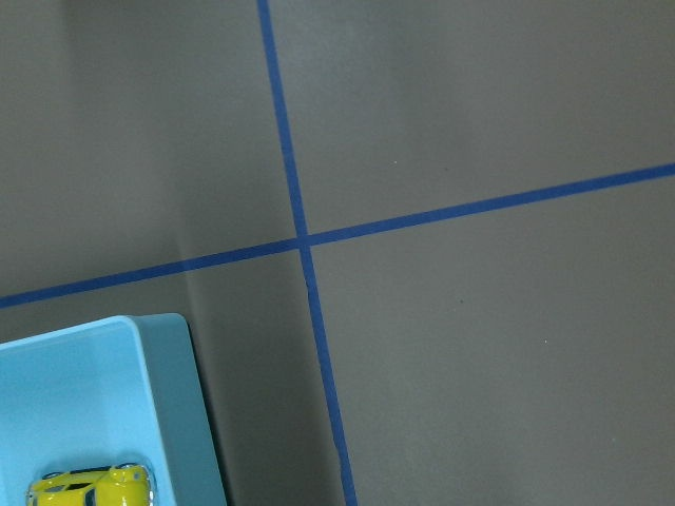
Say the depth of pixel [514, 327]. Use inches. 16.6 inches
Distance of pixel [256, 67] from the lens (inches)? 17.5 inches
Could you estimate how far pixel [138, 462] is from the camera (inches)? 17.6 inches
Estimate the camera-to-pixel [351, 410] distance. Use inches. 17.1 inches
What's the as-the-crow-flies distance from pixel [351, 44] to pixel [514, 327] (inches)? 11.3 inches
